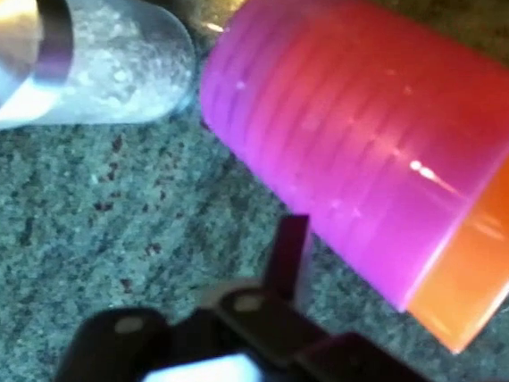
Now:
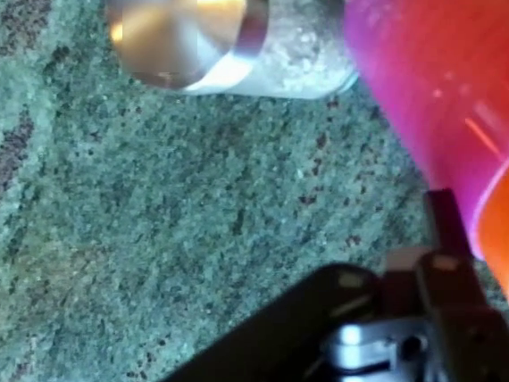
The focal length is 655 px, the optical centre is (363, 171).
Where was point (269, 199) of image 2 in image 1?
[61, 206]
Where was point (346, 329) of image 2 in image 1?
moved
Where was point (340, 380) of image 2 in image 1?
on the gripper
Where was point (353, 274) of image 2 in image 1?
on the gripper
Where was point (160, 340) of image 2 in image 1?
out of view
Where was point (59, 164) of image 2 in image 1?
out of view
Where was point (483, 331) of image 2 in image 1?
on the gripper
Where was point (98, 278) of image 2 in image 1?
out of view
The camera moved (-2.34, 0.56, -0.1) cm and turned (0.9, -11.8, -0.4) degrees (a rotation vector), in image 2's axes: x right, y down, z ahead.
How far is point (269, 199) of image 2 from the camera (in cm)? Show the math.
Same point in image 1: (61, 206)
Lens distortion: small
Without the rotation = (61, 206) rotated by (-0.9, 11.8, 0.4) degrees = (212, 212)
Shift in x = 212 − 269 = -57 px
Pixels from centre = 212 − 363 = -151 px
Depth = (focal length × move right − pixels from centre × move ahead) / shift = (655 × (-2.34) − (-151) × (-0.1)) / (-57) = (-1532.7 − 15.1) / (-57) = -1547.8 / (-57) = 27.2 cm
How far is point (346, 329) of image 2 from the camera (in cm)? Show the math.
Same point in image 1: it moved, so can't triangulate
Depth ≈ 11.7 cm
